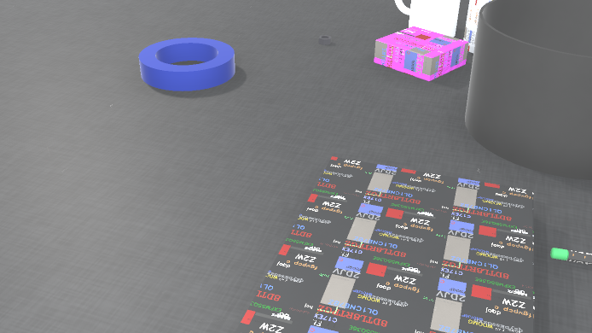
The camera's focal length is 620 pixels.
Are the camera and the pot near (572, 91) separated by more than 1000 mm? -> No.
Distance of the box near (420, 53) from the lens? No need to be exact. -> ~745 mm.
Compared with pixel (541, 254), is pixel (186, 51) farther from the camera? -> Yes.
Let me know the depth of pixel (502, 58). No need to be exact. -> ~558 mm.
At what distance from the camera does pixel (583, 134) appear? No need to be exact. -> ~540 mm.
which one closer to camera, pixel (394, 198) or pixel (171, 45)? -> Pixel (394, 198).
